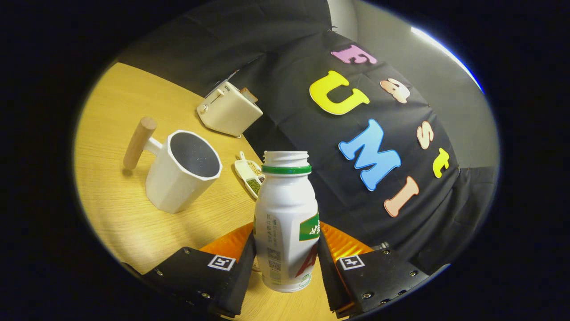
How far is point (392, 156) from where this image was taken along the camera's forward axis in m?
0.642

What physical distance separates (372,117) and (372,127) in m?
0.063

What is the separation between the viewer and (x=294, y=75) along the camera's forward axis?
27.27 inches

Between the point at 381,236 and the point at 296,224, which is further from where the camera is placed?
the point at 381,236

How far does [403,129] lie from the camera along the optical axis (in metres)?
0.617

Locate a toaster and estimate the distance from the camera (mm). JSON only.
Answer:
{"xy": [229, 109], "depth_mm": 375}

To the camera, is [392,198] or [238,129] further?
[392,198]

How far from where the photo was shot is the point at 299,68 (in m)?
0.684

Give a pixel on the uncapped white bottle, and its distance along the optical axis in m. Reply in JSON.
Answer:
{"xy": [286, 223], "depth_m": 0.093}

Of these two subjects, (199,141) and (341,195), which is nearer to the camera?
(199,141)

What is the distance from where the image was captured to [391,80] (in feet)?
1.953

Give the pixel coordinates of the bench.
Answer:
(129,214)

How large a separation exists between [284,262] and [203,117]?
0.457 m

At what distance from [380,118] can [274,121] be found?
58.7 centimetres

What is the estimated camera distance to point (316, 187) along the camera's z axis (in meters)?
0.719

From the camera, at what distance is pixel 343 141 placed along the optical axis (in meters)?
0.683

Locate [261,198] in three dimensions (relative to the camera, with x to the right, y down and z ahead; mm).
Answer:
(-19, 27, 104)

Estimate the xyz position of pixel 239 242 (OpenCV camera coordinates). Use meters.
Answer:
(-0.038, 0.070, 0.097)

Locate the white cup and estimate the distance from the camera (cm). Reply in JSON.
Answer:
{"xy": [182, 176], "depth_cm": 10.3}

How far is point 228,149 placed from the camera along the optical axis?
447 mm

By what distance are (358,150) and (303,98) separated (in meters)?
0.427
